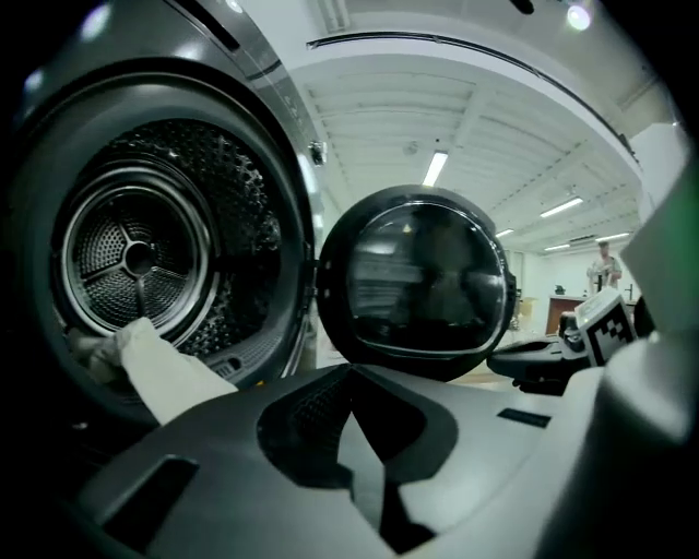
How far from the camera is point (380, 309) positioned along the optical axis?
35.3 cm

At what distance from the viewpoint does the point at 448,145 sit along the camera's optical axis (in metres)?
1.871

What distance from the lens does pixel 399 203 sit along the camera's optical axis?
316 mm

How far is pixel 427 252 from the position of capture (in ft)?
1.088

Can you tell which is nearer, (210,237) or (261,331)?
(261,331)

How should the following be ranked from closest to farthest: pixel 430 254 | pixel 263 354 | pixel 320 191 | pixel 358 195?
1. pixel 263 354
2. pixel 430 254
3. pixel 320 191
4. pixel 358 195

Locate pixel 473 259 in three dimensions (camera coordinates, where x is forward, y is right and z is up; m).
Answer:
(0.303, 0.272, 0.052)

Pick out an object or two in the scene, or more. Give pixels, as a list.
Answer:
- cloth (164, 376)

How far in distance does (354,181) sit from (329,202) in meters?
0.752

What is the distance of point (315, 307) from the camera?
16.56 inches

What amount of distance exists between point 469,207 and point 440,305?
0.222m

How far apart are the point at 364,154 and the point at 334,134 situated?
2.132ft

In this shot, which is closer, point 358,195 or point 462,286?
point 462,286

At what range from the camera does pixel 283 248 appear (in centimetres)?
36.2

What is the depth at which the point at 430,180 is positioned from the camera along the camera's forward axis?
241.5 centimetres

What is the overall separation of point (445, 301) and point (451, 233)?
14.8cm

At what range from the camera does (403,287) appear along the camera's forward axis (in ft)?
1.138

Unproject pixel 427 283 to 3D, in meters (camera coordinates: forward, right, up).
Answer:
(0.336, 0.174, 0.000)
